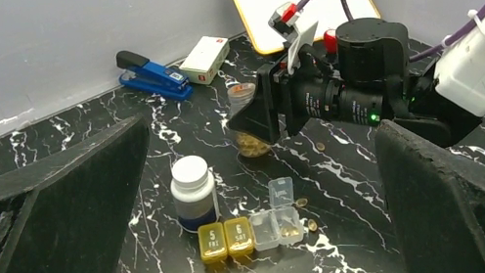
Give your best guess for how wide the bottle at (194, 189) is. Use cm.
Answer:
Around 4.6 cm.
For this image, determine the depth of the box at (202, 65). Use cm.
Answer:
Around 69.3 cm.
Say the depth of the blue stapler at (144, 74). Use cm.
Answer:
Around 68.1 cm.
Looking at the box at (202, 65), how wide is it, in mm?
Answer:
Around 61 mm.
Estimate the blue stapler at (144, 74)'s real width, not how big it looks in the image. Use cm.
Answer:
Around 5.4 cm.
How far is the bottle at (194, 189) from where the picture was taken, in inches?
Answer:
Around 16.4 in.
